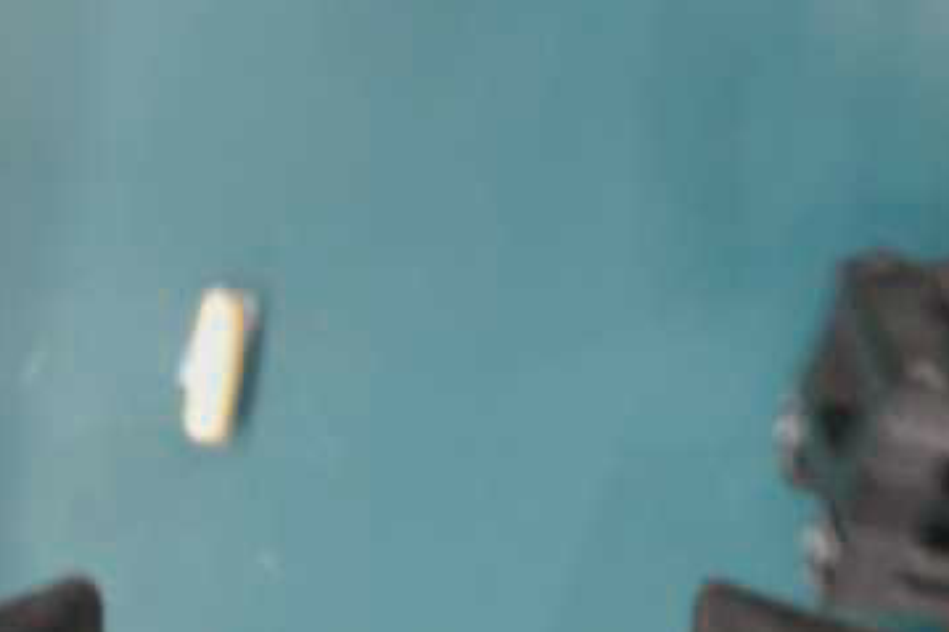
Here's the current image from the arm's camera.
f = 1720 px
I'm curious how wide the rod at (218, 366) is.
Roughly 1.5cm.
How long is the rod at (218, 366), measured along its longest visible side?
around 3.0cm
